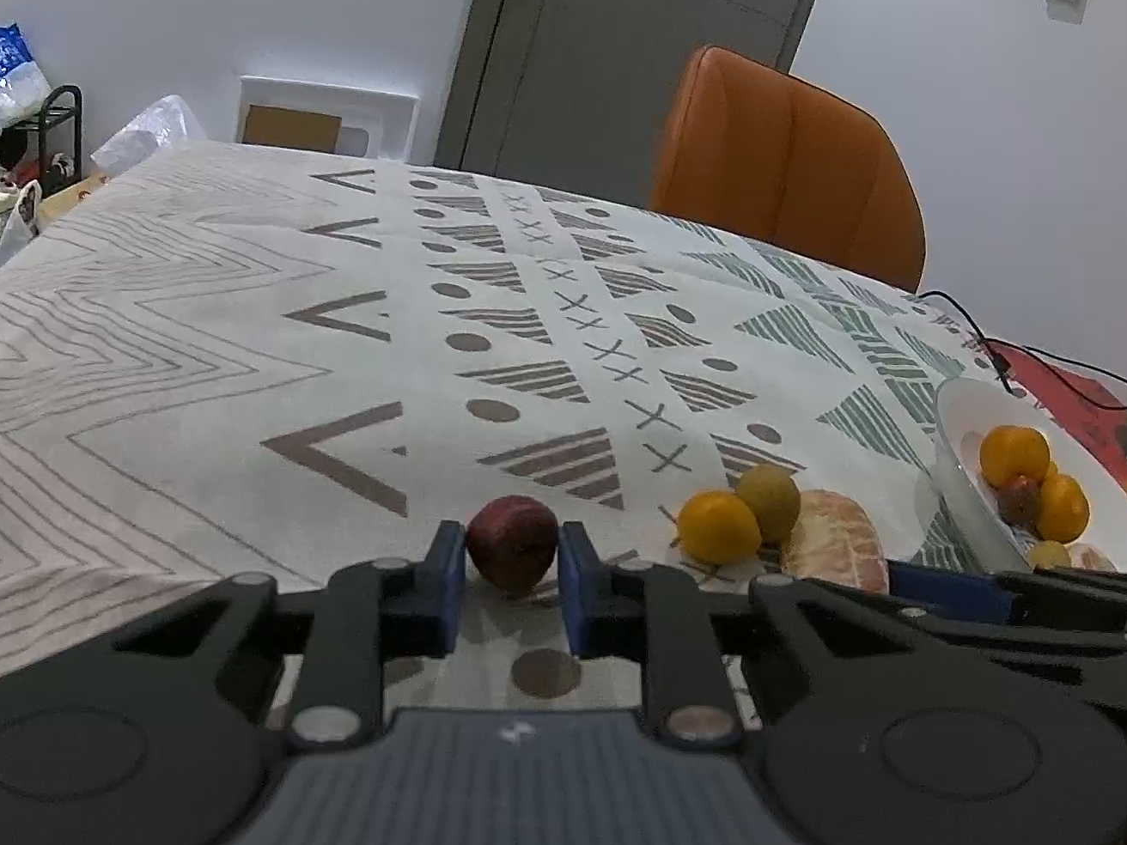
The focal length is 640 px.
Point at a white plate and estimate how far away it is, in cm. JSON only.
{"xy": [971, 406], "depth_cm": 28.9}
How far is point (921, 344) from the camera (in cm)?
42.6
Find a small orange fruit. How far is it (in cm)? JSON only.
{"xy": [718, 531], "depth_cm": 19.1}
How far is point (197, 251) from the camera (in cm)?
27.0
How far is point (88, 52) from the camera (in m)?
1.219
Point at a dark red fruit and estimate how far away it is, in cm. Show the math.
Location: (513, 534)
Opposite edges: (481, 574), (547, 508)
Size in the image = √((547 − 481)² + (574 − 508)²) = 93 px
Real size ≈ 2.5 cm
Depth = focal length × real size ÷ size in the image = 640 × 2.5 ÷ 93 = 17.2 cm
